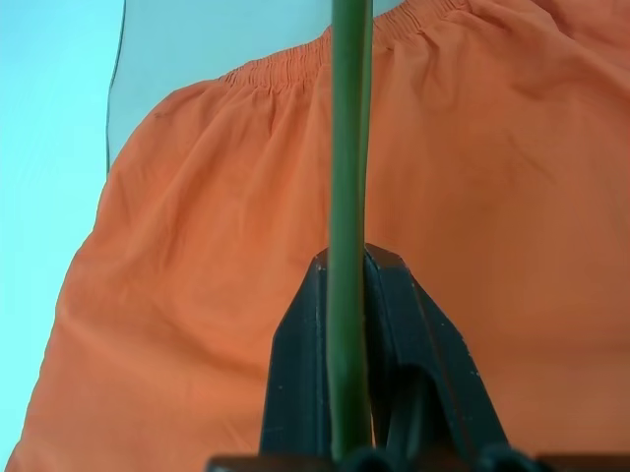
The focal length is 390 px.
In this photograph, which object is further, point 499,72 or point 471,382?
point 499,72

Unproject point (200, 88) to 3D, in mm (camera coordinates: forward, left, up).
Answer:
(259, 76, 98)

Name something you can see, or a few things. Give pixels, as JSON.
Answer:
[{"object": "wire", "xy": [346, 118]}]

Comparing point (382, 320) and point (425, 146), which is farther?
point (425, 146)

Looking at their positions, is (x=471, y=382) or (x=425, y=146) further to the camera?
(x=425, y=146)

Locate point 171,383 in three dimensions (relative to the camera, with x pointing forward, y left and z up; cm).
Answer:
(20.6, 7.6, -7.9)

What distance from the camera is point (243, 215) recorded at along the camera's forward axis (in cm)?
22.5

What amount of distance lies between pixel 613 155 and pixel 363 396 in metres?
0.19

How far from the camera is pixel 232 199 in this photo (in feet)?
0.76

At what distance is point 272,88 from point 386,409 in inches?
8.85

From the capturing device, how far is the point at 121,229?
25.2 cm

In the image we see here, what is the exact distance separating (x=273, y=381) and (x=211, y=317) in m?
0.16

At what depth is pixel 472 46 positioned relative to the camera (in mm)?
217

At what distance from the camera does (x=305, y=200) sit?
0.694 ft

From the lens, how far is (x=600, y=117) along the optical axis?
18.7cm

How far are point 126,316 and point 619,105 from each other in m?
0.29

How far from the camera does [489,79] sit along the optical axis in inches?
8.43

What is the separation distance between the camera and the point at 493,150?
20.5 cm
